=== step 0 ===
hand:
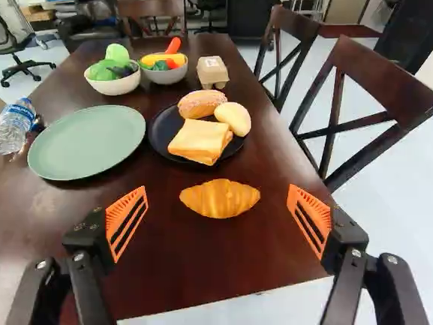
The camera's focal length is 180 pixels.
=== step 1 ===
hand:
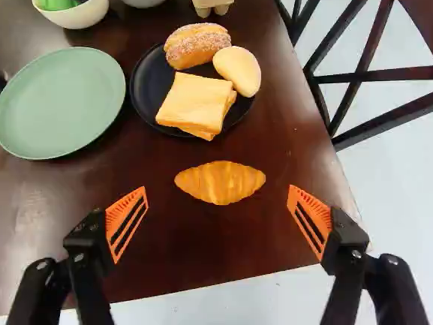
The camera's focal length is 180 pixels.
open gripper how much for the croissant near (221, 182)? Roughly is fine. 7 cm
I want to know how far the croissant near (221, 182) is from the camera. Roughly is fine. 26 cm
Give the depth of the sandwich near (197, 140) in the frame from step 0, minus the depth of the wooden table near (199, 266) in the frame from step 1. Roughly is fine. 12 cm
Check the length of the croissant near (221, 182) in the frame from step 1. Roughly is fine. 14 cm
